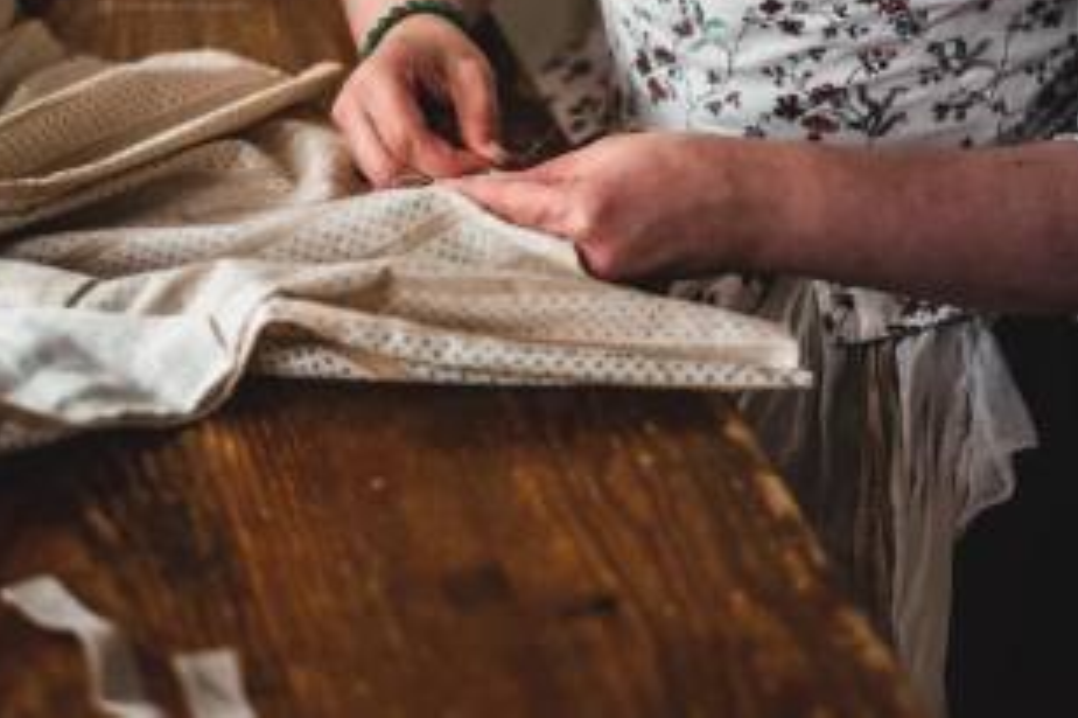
Quick one: depth of the green beaded bracelet?
[1] 1.54 m
[2] 0.44 m
[3] 2.89 m
[4] 0.82 m
Answer: [1] 1.54 m
